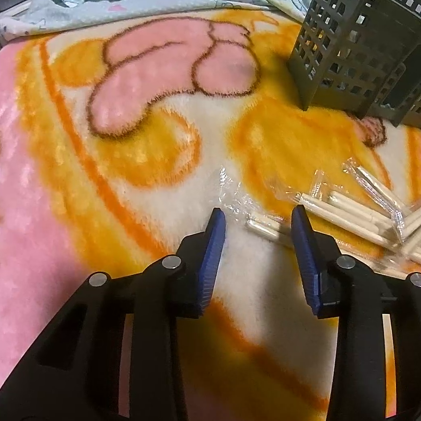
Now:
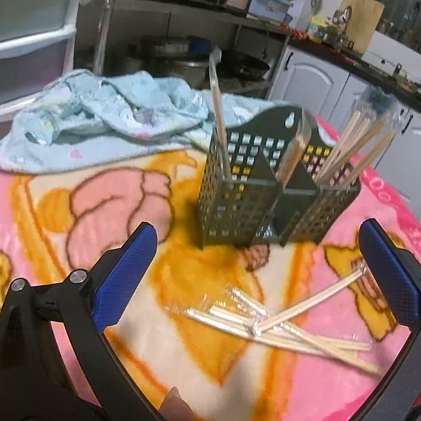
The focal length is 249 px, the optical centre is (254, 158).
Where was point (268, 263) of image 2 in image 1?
[386, 141]
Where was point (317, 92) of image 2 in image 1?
hidden
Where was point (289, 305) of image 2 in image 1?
[419, 201]
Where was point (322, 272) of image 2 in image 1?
out of view
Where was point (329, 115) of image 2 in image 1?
hidden
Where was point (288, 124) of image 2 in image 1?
out of view
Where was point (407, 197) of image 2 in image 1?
out of view
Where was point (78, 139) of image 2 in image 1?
out of view
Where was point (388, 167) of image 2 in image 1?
out of view
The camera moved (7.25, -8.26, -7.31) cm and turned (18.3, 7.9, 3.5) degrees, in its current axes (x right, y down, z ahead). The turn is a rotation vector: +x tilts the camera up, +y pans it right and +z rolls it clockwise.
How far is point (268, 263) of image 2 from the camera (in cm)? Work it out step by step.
Same point in image 1: (386, 141)
Lens distortion: too large to triangulate
Depth ≈ 27.9 cm
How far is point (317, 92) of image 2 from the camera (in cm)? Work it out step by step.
Same point in image 1: hidden, so can't triangulate
Depth ≈ 143.7 cm
